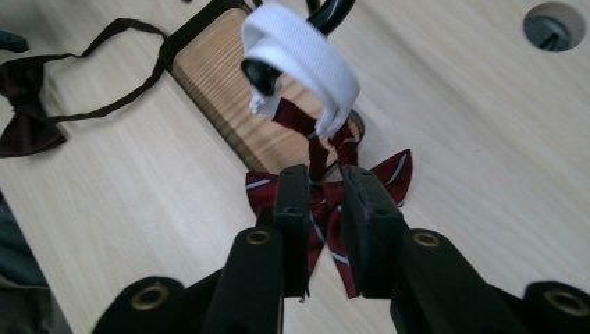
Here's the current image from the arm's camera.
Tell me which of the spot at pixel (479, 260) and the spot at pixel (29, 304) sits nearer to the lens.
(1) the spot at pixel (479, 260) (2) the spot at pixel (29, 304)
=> (1)
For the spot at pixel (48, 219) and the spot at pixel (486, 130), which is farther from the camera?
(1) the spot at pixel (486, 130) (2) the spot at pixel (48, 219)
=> (2)
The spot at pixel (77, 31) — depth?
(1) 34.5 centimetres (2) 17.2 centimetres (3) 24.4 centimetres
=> (1)
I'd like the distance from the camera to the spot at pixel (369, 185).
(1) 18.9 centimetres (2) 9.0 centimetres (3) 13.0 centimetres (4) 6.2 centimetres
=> (2)
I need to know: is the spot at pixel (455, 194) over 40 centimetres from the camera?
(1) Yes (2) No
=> (2)
